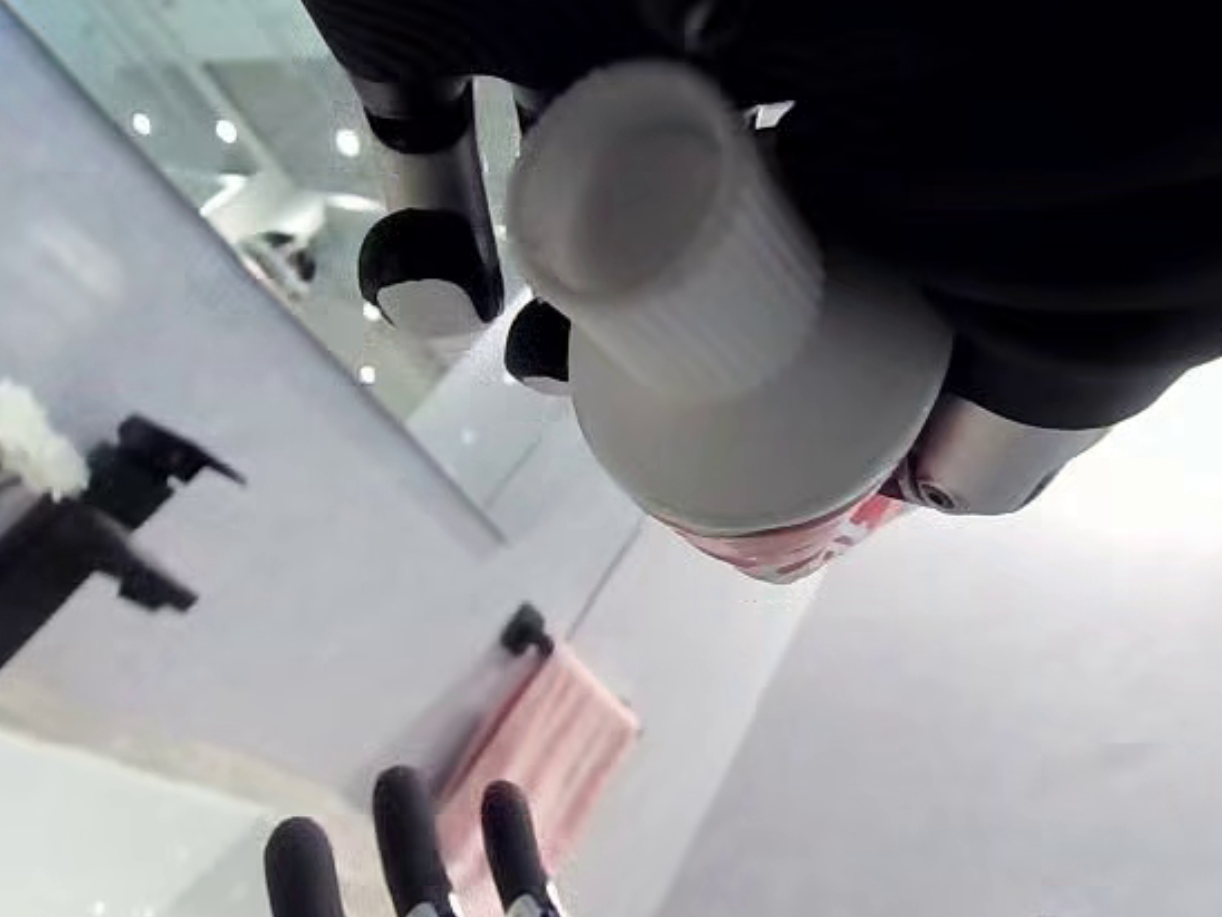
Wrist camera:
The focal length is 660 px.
(1) Tell me if the pink cloth at (560,732) is up or down from the white ribbed cap at (654,230) in this photo.
Solution: Down.
(2) Is the measured width of the white ribbed cap at (654,230) below 2 in?
Solution: Yes.
(3) Which way does the white ribbed cap at (654,230) need to move relative to the camera to reach the pink cloth at (560,732), farther or closer?
Solution: Farther.
